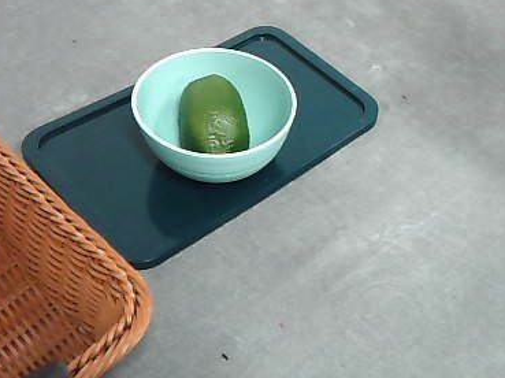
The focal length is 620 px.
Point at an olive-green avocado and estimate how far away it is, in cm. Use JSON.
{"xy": [212, 117], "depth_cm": 46.0}
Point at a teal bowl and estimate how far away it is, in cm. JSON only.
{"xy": [266, 141], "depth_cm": 44.6}
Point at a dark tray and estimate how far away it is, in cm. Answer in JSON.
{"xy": [101, 170], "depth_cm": 48.1}
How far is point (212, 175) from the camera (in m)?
0.455
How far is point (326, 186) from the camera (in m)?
0.494
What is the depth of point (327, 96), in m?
0.553
